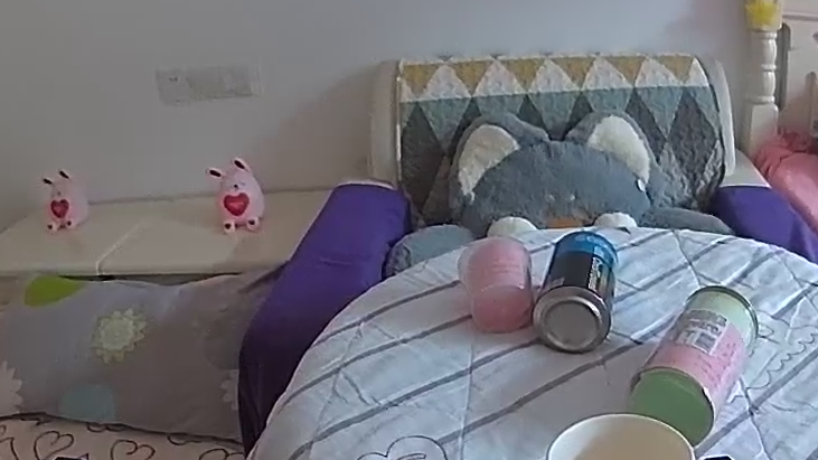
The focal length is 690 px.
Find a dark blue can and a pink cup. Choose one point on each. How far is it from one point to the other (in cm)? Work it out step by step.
Dark blue can: pixel (579, 290), depth: about 53.4 cm
Pink cup: pixel (495, 284), depth: about 58.1 cm
Gap in the image plane: about 6.1 cm
Depth gap = 58.1 - 53.4 = 4.7 cm
Total distance = sqrt(gap in the image plane^2 + depth gap^2) = sqrt(6.1^2 + 4.7^2) = 7.7 cm
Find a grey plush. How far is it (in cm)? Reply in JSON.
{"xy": [551, 178], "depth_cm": 119.9}
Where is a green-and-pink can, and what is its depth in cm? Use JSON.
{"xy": [696, 357], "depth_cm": 42.4}
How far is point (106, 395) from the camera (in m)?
1.19
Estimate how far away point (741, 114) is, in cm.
137.1
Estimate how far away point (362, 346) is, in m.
0.59
